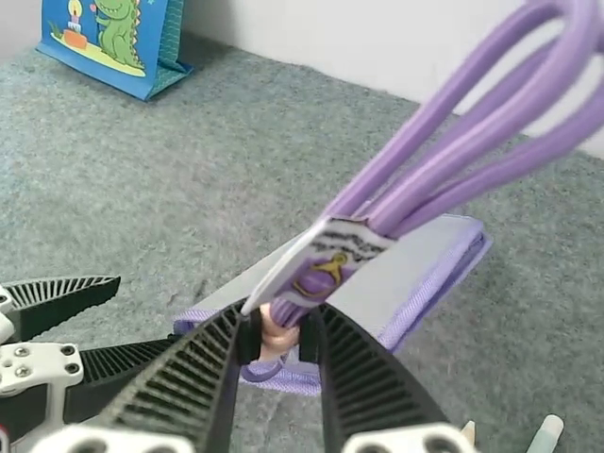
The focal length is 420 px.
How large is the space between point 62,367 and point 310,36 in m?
0.448

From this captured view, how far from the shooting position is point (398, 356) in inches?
12.52

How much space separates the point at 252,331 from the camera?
120 millimetres

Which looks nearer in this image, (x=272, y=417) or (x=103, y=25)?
(x=272, y=417)

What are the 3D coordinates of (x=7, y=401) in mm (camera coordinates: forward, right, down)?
(162, -117, 67)

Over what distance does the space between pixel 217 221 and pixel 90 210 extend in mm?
127

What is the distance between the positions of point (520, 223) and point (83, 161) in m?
0.441

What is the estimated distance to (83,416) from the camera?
18.6cm

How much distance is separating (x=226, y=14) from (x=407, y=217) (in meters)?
0.545

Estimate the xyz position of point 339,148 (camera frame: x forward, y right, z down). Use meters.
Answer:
(0.452, 0.030, -0.084)

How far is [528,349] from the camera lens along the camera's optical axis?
31.6 cm

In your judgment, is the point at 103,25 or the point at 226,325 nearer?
the point at 226,325

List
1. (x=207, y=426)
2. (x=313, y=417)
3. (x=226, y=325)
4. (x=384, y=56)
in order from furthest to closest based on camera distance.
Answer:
(x=384, y=56) → (x=313, y=417) → (x=226, y=325) → (x=207, y=426)

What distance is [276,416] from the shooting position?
296mm

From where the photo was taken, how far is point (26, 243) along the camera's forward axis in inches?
15.51

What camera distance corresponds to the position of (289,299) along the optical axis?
4.48 inches

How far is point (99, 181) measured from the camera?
0.436 m
